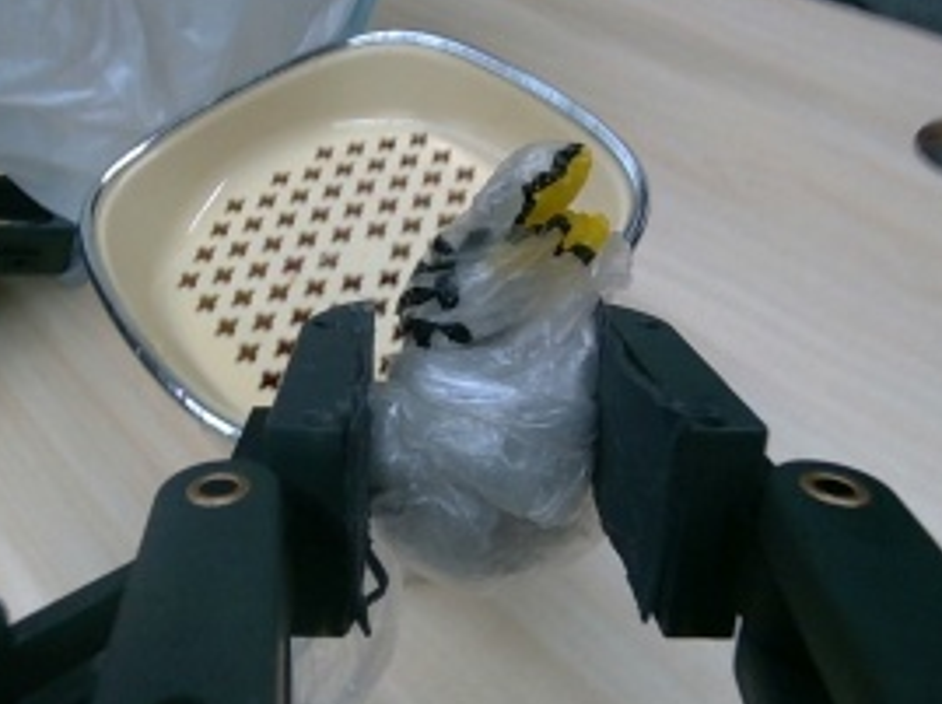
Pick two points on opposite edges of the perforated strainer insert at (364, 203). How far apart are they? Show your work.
True size ≈ 14.7 cm
Edges: (124, 329), (562, 101)
Size in the image = √((562 - 124)² + (329 - 101)²) = 494 px
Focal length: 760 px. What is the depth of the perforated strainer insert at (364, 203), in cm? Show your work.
Depth = focal length × true size / size in the image = 760 × 14.7 / 494 = 22.6 cm
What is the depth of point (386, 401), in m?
0.100
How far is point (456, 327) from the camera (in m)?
0.101
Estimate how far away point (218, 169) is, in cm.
25.6
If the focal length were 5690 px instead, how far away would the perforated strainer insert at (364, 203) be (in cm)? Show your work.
Depth = focal length × true size / size in the image = 5690 × 14.7 / 494 = 169.3 cm
